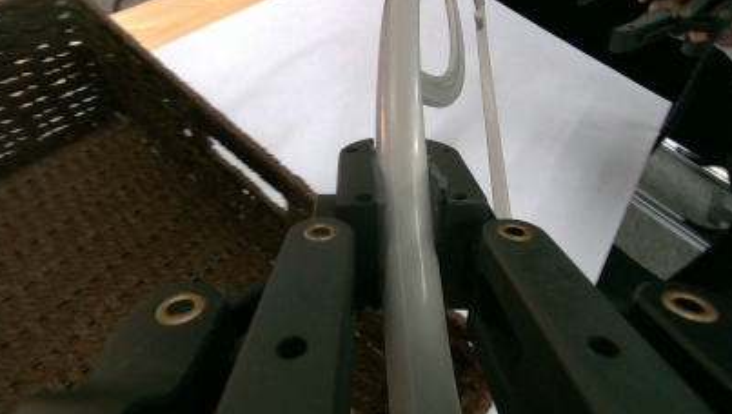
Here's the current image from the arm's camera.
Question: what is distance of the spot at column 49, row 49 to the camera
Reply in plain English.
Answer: Looks like 11.8 in.

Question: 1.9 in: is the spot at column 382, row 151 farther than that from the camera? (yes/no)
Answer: Yes

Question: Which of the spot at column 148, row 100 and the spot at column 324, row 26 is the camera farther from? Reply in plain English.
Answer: The spot at column 324, row 26, it's more distant.

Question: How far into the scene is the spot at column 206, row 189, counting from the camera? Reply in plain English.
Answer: The depth is 13.0 in.

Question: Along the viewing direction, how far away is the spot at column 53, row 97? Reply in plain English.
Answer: Its depth is about 12.6 in.

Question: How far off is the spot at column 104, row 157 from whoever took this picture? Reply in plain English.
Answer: I'd estimate 13.4 in.

